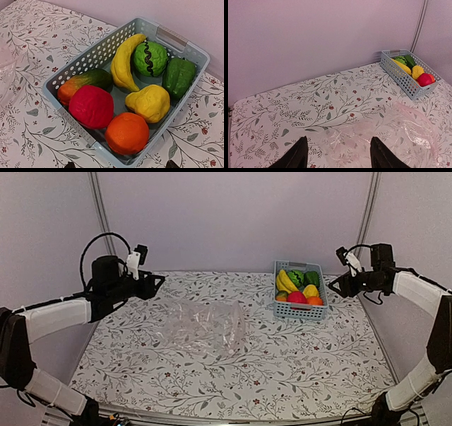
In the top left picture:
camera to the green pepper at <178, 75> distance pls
29.4 cm

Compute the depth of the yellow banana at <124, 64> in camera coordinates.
30.8 cm

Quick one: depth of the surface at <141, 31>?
38.7 cm

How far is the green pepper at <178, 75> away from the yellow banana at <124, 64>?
11.1 cm

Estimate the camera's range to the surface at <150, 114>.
26.1 cm

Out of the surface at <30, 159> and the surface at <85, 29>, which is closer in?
the surface at <30, 159>

